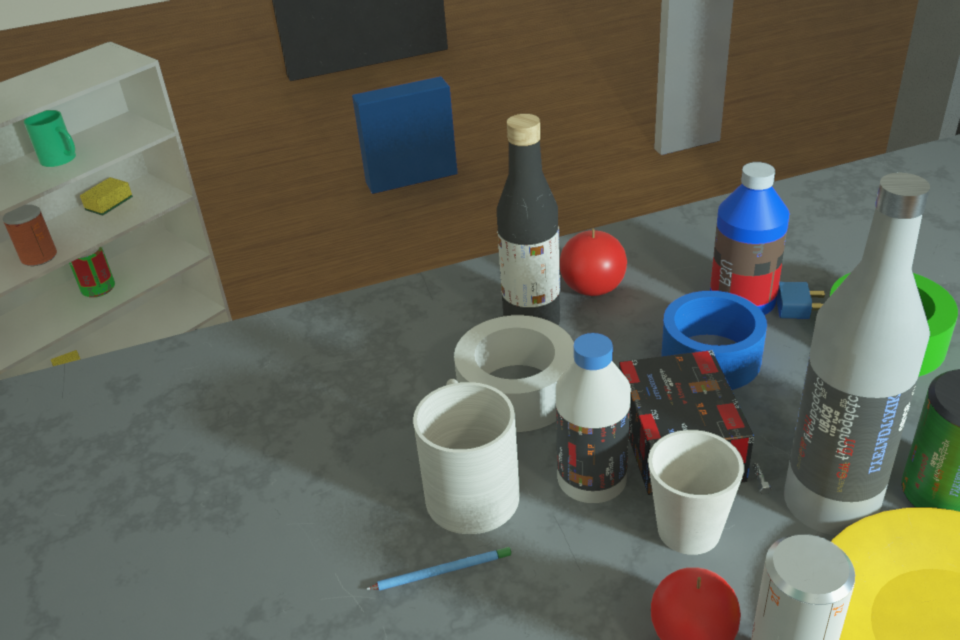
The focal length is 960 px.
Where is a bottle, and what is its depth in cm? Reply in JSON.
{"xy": [751, 239], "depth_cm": 93.9}
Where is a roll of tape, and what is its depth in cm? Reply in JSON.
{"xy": [718, 322], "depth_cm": 96.8}
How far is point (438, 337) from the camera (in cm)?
100.7
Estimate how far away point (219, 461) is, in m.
0.88
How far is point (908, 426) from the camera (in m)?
0.86
